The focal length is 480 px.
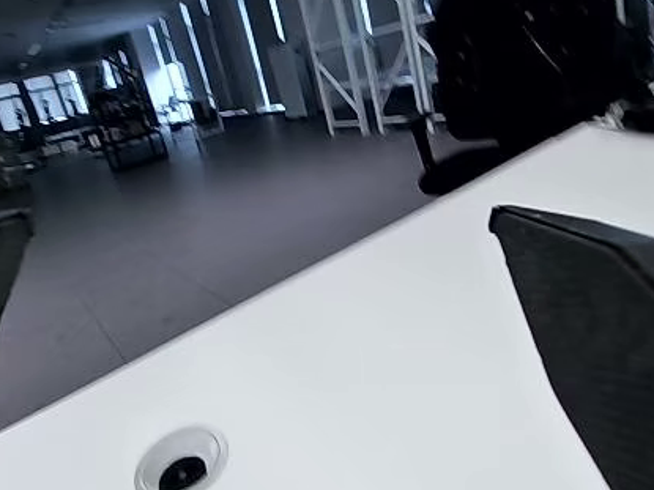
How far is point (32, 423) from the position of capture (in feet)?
1.210

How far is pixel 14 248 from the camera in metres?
0.086

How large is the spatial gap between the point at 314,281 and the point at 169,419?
206 mm

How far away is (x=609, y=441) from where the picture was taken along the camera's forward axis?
2.79 inches

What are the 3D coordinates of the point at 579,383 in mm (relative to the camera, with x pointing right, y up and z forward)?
(38, -21, 77)

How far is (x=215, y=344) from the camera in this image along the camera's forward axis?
1.406 feet

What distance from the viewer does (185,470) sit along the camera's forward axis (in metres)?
0.302

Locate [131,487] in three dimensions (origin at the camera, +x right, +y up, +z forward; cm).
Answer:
(-12.1, -14.9, 29.8)

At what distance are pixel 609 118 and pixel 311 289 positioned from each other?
633 mm

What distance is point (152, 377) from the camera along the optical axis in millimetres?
399

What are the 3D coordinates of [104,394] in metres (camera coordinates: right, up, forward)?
(-0.182, -0.122, 0.388)

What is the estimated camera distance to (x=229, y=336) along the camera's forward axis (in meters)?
0.436

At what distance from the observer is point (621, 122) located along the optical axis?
76.2 cm

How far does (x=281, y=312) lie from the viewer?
458mm
